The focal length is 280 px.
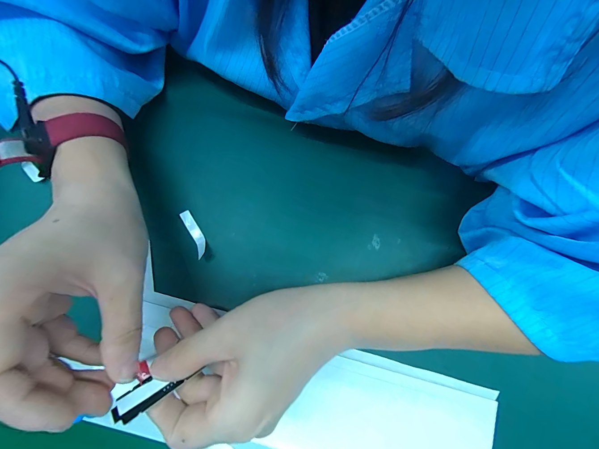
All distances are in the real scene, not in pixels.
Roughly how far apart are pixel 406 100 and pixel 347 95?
0.121ft

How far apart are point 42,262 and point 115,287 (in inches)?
1.29

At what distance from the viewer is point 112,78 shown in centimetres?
20.2

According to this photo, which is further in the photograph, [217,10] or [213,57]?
[213,57]

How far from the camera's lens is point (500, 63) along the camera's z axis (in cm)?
12.5

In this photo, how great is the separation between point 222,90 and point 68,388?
24.6cm

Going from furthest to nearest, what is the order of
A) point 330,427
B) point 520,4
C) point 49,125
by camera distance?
point 330,427, point 49,125, point 520,4

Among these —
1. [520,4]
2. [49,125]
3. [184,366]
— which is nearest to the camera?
[520,4]

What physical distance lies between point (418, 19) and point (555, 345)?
19.0 centimetres

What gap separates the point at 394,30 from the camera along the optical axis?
0.147 meters

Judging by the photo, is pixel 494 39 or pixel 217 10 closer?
pixel 494 39

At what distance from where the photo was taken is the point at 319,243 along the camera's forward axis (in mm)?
231

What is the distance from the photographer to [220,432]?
0.441ft

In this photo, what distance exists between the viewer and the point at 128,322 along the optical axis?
0.486ft

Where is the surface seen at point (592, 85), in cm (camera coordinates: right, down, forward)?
(12.6, -6.0, 12.0)

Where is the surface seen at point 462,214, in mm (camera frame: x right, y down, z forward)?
(134, -8, 230)

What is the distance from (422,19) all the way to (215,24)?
13.3cm

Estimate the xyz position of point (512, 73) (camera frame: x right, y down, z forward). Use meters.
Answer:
(0.097, -0.069, 0.127)

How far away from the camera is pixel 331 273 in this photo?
0.225m

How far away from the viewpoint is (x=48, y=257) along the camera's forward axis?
12.6 centimetres

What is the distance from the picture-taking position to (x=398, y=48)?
0.521ft

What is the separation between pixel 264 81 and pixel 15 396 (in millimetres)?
222
